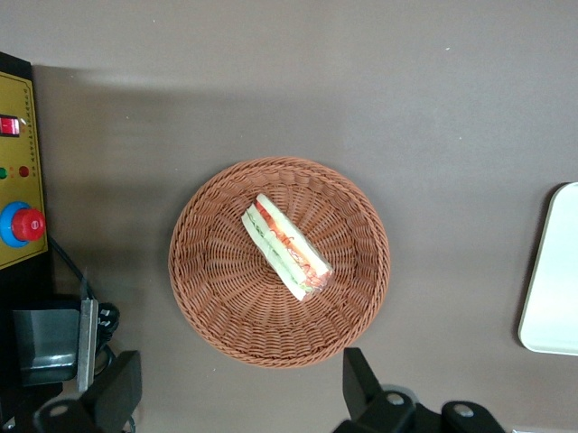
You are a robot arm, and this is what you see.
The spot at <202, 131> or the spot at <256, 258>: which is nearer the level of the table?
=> spot at <202, 131>
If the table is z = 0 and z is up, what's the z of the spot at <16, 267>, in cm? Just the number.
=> 8
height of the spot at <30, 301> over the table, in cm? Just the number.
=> 6
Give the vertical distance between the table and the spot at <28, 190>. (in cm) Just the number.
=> 4
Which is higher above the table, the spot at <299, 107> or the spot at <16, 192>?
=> spot at <16, 192>
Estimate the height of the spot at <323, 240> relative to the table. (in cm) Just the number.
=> 2
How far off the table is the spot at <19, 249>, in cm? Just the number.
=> 7
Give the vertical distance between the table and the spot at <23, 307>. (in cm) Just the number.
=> 8
